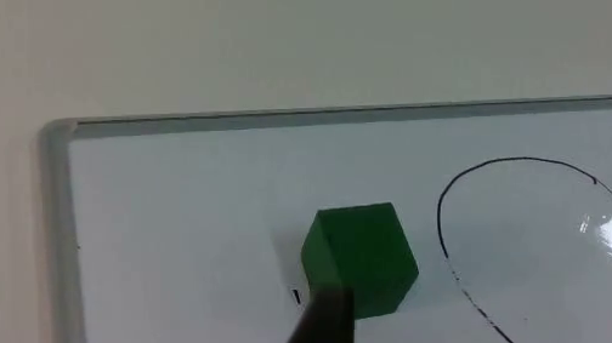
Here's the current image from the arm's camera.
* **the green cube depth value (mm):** 420
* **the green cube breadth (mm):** 67
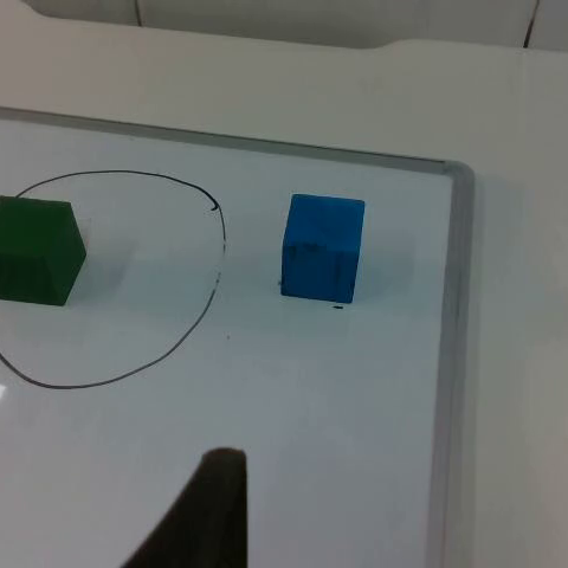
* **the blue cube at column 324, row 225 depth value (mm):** 459
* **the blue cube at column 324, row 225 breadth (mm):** 48
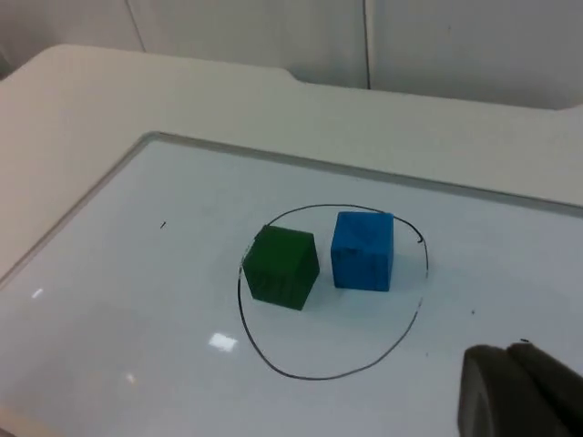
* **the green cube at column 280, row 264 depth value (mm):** 468
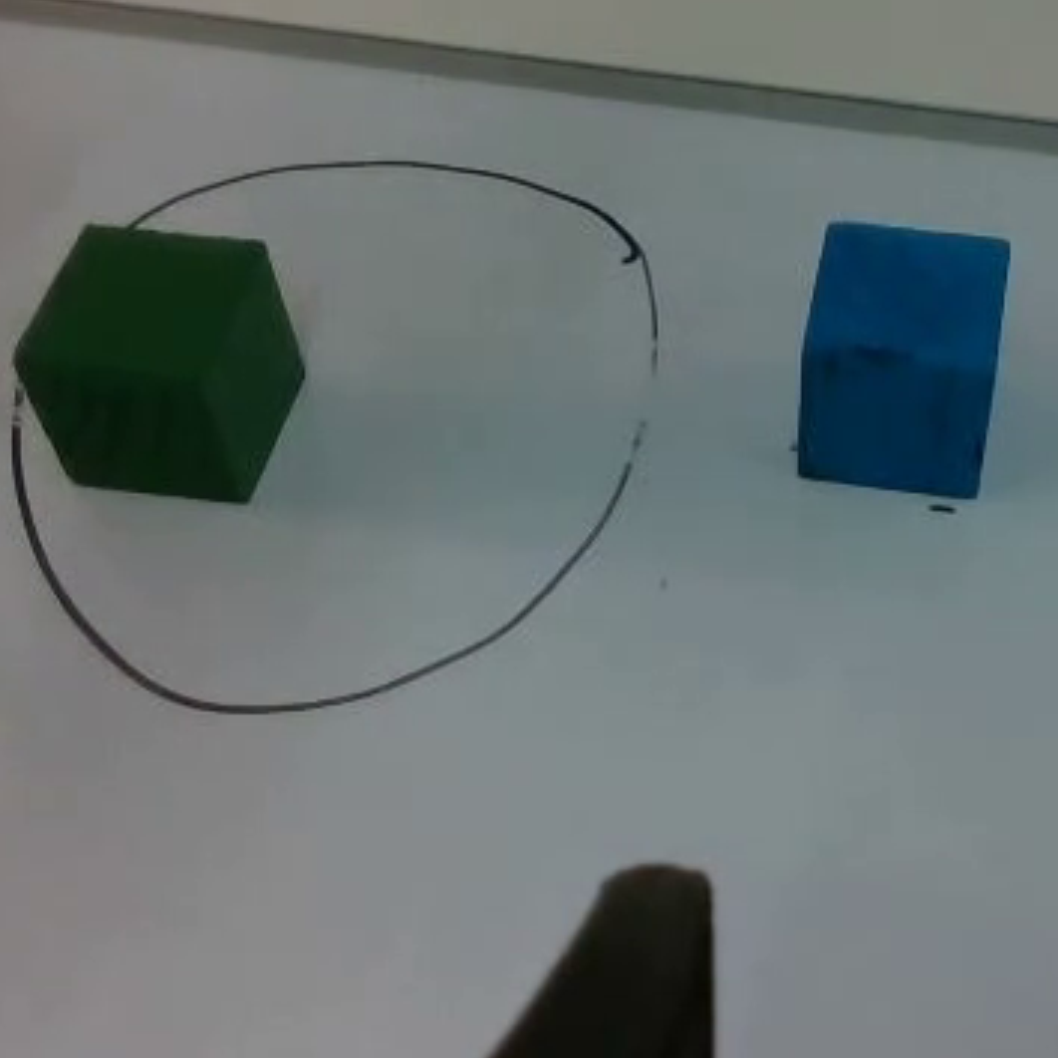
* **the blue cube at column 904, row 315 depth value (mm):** 455
